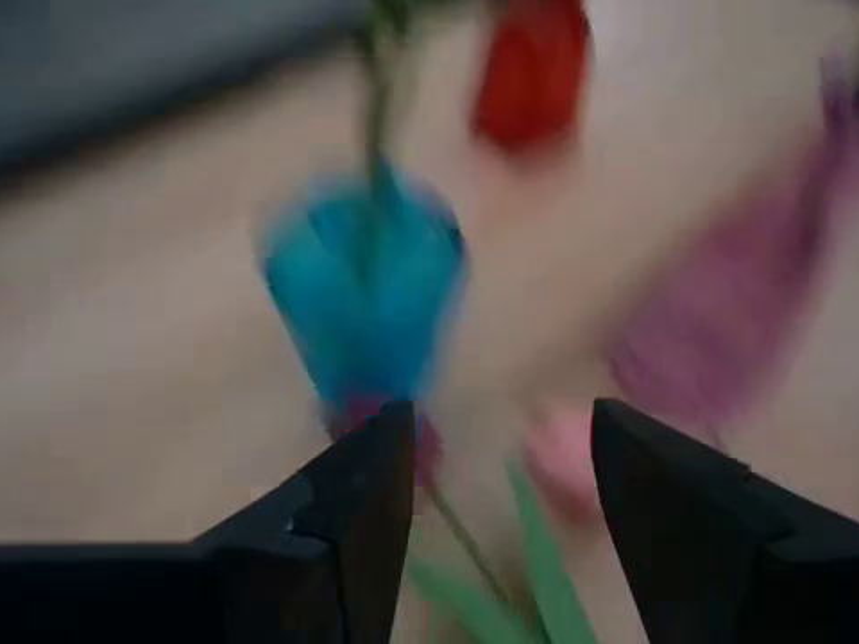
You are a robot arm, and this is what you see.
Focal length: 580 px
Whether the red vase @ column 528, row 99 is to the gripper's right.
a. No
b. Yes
b.
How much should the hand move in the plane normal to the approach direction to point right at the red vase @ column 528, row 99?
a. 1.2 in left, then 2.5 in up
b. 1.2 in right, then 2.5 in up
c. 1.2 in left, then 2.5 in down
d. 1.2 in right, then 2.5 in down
b.
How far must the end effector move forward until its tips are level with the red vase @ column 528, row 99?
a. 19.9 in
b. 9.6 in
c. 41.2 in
b.
